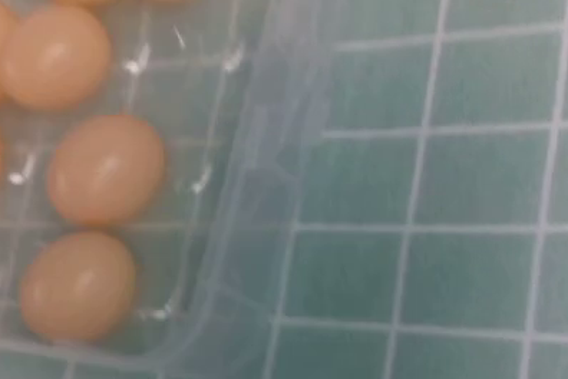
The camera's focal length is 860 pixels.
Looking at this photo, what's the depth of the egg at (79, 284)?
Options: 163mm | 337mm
337mm

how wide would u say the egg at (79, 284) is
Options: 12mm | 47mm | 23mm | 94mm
47mm

